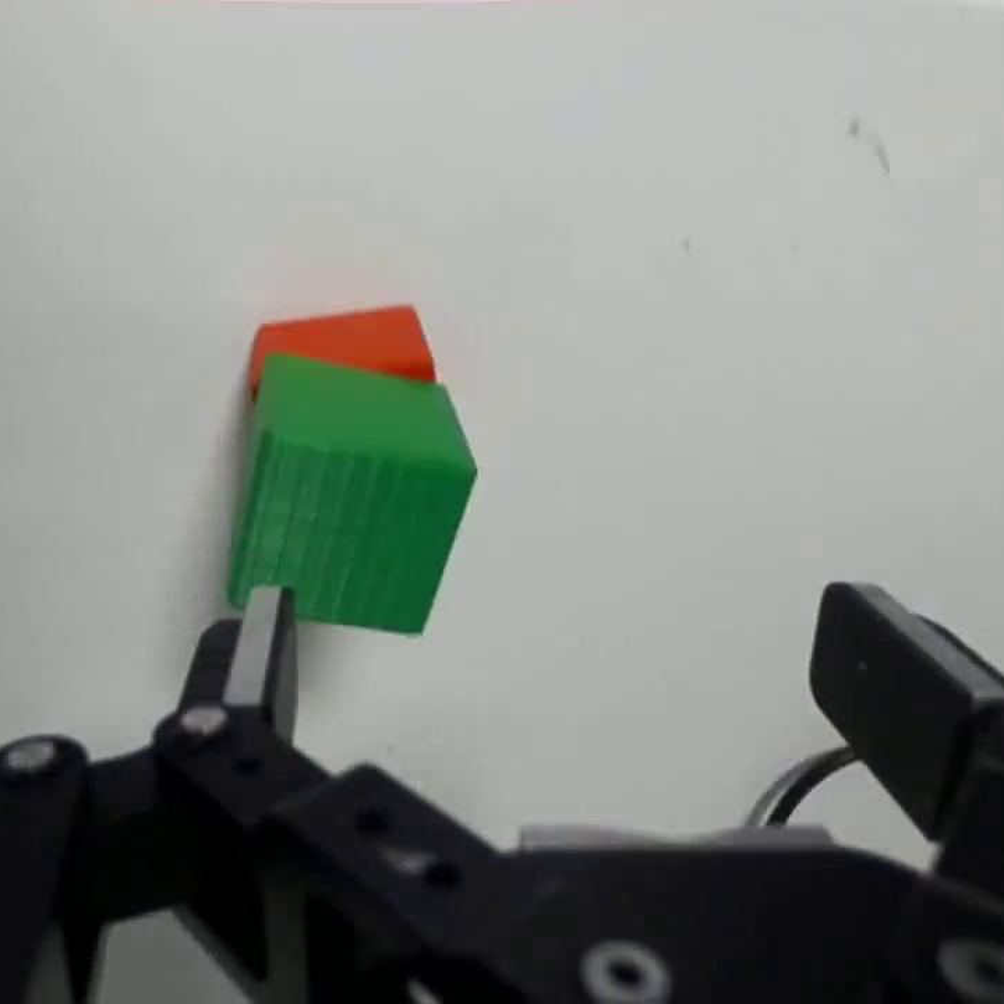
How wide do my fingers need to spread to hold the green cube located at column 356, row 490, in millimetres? 49 mm
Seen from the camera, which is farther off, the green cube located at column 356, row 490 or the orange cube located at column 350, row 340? The orange cube
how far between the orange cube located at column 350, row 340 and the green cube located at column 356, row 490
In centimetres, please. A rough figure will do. 7 cm
